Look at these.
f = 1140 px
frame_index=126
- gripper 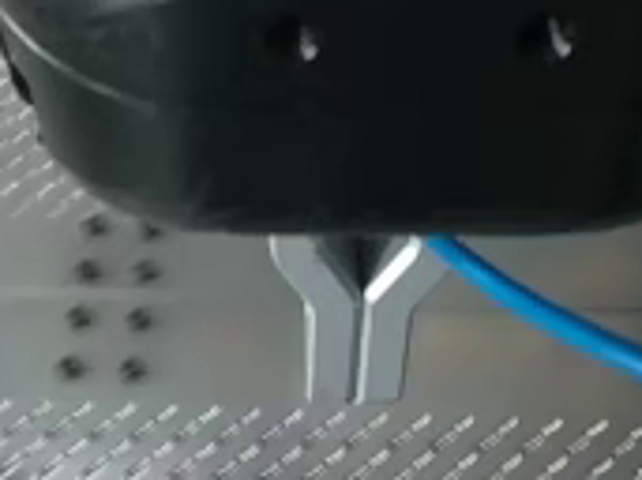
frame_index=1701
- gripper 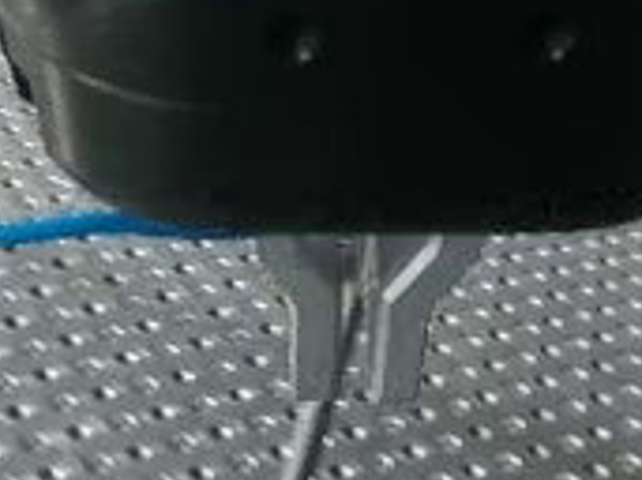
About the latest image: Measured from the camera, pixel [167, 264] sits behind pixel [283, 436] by 65 mm.
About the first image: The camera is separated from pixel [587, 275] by 585 mm.
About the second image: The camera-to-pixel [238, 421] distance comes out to 363 mm.
